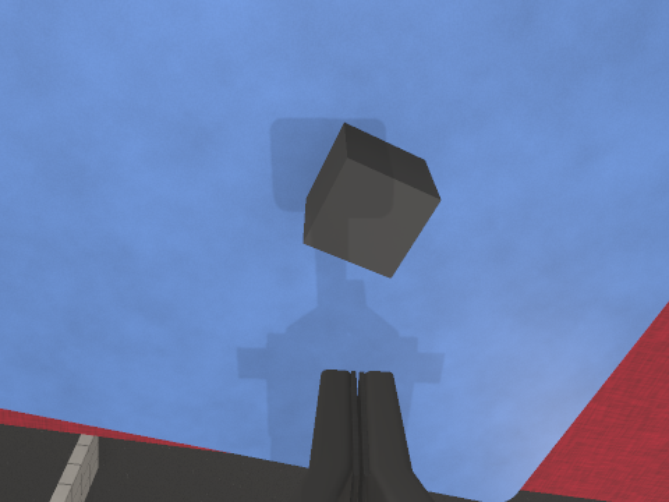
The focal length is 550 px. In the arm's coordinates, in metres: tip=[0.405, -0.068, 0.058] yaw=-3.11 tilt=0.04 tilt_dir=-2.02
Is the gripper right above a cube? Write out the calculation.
Cube: at (368, 202)
Where the gripper would land: (345, 230)
Gap right in the image ~ 0.008 m
Gap up in the image ~ 0.013 m
Image right, in the arm's axes = (cos(yaw), sin(yaw)) = (cos(-3.11), sin(-3.11)) = (-1.000, -0.032)
Image up, in the arm's axes = (-sin(yaw), cos(yaw)) = (0.032, -1.000)
Move = gap right * image right + gap up * image up = 0.008 * (-1.000, -0.032) + 0.013 * (0.032, -1.000) = (-0.008, -0.013) m
New position = tip + move = (0.405, -0.068) + (-0.008, -0.013) = (0.397, -0.081) m
Distance to move = sqrt((-0.008)**2 + (-0.013)**2) = 0.015 m
Lined up (within 0.02 m)? 0.015 < 0.02, so yes
